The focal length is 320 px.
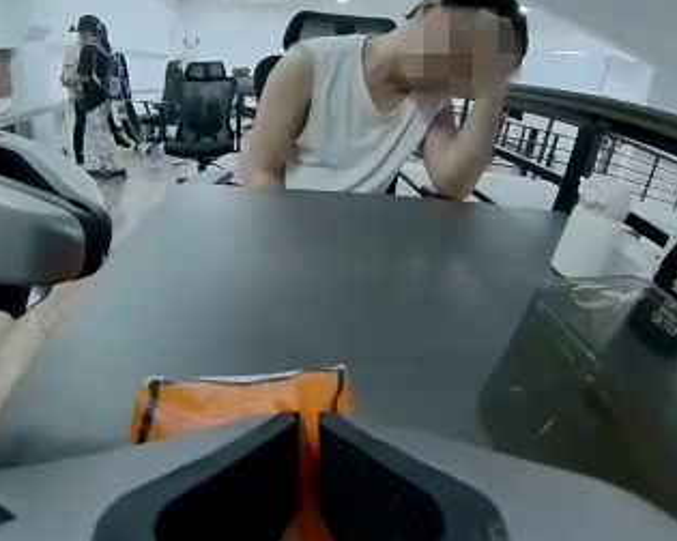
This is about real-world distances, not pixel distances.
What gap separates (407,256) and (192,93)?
266.3 cm

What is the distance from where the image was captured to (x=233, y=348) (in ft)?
0.732

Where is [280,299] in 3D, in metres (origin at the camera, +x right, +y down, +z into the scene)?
(-0.050, 0.026, 0.280)

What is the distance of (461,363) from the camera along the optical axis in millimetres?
240

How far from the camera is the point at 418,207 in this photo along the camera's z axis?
0.533 meters

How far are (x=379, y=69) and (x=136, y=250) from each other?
555 mm

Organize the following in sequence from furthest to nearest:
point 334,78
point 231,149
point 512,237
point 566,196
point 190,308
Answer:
point 231,149, point 566,196, point 334,78, point 512,237, point 190,308

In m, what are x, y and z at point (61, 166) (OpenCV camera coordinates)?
(-0.103, -0.039, 0.094)

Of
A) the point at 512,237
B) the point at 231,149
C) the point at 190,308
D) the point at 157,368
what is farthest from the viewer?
the point at 231,149

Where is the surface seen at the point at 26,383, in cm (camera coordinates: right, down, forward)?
(-20.3, 7.7, 15.4)

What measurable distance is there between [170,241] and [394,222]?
299 millimetres

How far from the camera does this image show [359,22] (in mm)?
892

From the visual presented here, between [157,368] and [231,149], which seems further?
[231,149]

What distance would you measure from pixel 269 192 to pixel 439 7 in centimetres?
45.8

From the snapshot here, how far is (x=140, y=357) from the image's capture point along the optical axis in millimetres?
198

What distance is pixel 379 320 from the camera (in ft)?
0.896

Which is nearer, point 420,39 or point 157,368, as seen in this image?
point 157,368

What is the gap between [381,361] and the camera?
0.234m

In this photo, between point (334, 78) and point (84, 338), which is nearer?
point (84, 338)

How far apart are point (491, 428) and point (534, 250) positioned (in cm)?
34.0

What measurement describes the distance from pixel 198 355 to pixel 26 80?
4.479 m

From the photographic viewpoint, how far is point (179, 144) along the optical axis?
2135 millimetres

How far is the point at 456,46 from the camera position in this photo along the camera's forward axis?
0.497m
